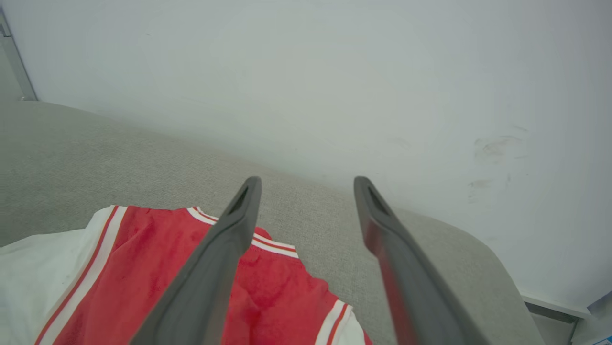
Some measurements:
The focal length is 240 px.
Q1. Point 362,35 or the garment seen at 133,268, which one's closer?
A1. The garment seen at 133,268.

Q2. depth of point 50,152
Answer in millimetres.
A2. Approximately 360mm.

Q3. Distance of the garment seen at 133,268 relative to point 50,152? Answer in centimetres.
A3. Approximately 31.5cm.

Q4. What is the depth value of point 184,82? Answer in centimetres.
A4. Approximately 59.2cm.

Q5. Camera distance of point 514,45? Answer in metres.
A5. Approximately 0.396m.

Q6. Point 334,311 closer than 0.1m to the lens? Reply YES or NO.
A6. NO.

